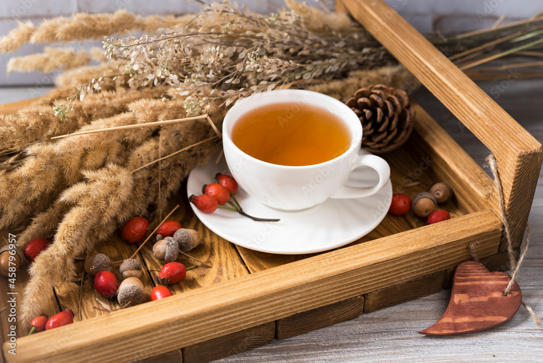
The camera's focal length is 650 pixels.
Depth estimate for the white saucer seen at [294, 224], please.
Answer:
It's 45.5 centimeters away.
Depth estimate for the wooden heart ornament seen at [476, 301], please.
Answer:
It's 43.0 centimeters away.
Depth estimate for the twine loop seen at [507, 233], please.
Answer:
It's 43.9 centimeters away.
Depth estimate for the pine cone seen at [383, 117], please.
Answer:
It's 51.1 centimeters away.
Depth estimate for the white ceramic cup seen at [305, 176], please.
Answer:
It's 42.2 centimeters away.
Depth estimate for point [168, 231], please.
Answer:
It's 45.7 centimeters away.
